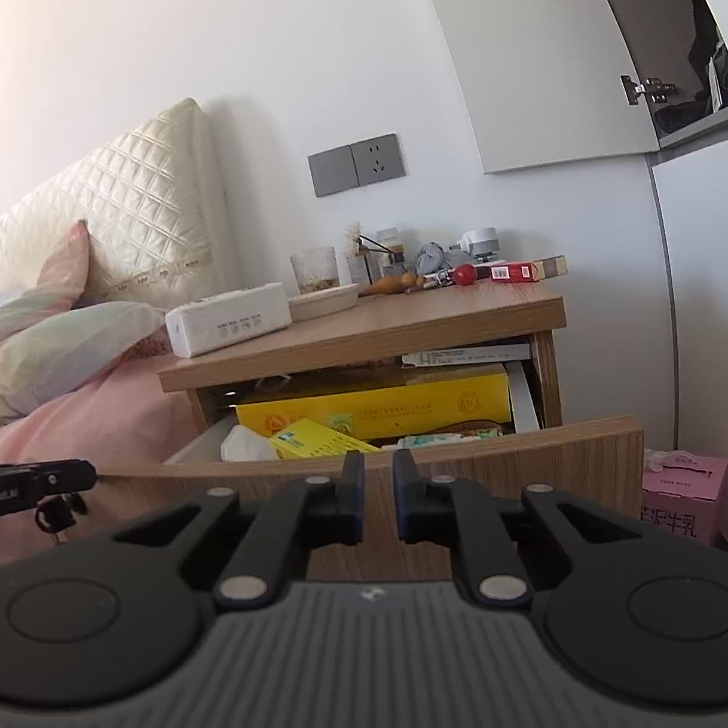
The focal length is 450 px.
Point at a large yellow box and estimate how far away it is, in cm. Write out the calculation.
Position in the image: (372, 403)
Edges: (237, 417), (508, 389)
Span in the image = √((508 - 237)² + (417 - 389)²) = 272 px
Actual span ≈ 26.7 cm
Distance from the camera = focal length × actual span / span in the image = 450 × 26.7 / 272 = 44.2 cm
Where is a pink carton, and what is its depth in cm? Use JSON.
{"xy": [681, 495], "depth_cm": 50.3}
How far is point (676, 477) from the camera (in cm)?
54.0
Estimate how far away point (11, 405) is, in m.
0.41
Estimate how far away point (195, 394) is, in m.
0.45
